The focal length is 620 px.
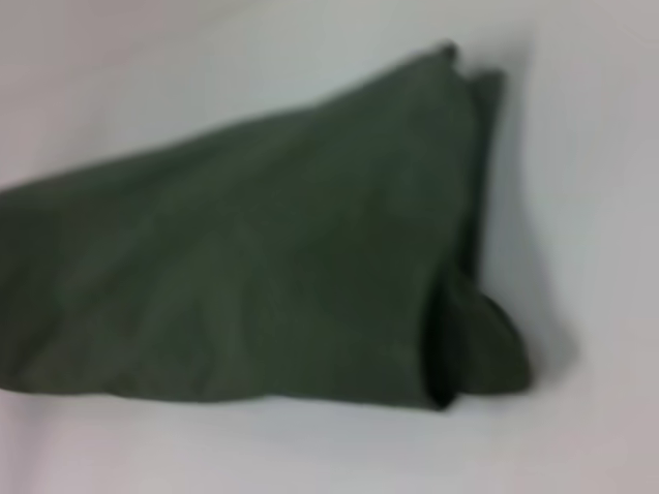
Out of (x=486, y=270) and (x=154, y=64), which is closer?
(x=486, y=270)

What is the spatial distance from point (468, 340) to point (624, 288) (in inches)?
2.82

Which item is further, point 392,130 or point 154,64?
point 154,64

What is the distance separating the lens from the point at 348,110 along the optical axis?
1.284 ft

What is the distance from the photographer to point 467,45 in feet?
1.258

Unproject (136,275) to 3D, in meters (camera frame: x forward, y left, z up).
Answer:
(0.478, 0.146, -0.022)

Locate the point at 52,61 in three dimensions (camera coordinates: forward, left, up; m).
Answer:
(0.786, 0.342, 0.229)

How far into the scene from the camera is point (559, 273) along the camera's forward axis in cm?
29.8

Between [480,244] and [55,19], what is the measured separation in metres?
0.726

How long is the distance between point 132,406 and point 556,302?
310mm

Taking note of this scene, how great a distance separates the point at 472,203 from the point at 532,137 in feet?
0.153

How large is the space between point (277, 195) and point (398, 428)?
16.7cm

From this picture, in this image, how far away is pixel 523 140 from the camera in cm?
33.4

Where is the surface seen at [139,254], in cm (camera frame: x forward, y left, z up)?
(48.2, 14.5, -0.6)

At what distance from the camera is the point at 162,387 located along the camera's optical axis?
41.9 cm

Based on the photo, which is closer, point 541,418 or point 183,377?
point 541,418

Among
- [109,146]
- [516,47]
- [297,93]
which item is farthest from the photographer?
[109,146]

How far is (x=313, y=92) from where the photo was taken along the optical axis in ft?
1.510

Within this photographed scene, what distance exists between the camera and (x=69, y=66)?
0.747 m

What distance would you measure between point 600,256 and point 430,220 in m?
0.083

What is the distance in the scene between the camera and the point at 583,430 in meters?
0.269

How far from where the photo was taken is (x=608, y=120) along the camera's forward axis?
1.015 feet

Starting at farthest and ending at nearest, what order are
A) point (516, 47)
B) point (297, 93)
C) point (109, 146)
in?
1. point (109, 146)
2. point (297, 93)
3. point (516, 47)
